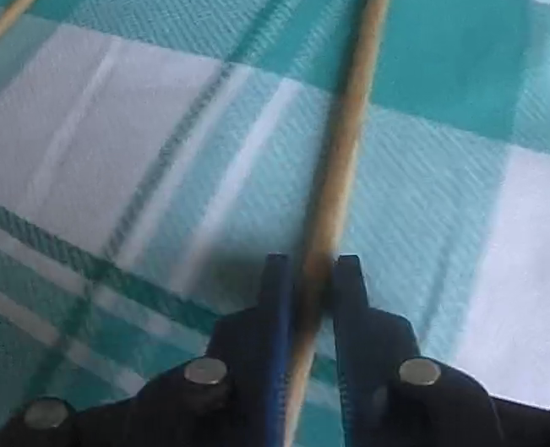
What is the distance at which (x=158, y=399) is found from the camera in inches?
3.06

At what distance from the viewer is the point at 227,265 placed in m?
0.13

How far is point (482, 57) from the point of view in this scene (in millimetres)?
157

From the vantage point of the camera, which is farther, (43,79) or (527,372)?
(43,79)

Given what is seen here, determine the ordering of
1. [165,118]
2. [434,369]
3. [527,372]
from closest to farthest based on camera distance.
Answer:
[434,369], [527,372], [165,118]

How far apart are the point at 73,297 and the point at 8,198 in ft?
0.14

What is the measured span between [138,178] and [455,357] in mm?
99

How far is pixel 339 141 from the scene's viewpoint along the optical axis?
145mm

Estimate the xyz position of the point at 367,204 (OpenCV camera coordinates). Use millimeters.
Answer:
(25, -5, 139)

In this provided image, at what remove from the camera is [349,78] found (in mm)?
156

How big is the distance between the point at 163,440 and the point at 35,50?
16.5 cm

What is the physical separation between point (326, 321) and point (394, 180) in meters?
0.04

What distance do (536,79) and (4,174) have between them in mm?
179

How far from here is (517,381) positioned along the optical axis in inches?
4.50

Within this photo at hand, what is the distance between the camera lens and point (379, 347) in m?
0.09

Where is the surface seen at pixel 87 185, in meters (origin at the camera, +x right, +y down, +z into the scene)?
(-0.056, -0.010, 0.149)

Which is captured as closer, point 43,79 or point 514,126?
point 514,126

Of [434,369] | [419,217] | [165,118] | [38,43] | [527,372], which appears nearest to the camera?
[434,369]

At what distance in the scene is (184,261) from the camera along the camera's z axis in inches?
5.33

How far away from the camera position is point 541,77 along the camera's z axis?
15.2 centimetres

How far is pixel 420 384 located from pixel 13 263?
4.62 inches

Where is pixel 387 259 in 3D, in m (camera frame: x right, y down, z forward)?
(0.029, 0.010, 0.132)
